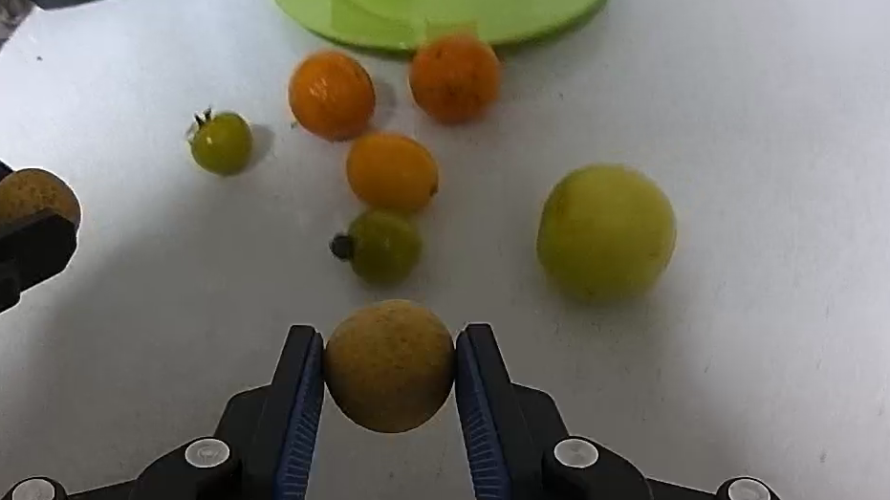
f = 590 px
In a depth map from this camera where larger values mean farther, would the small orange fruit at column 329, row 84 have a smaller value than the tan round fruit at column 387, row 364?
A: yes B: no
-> B
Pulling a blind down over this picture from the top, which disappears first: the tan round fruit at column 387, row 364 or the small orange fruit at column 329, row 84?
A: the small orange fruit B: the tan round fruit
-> A
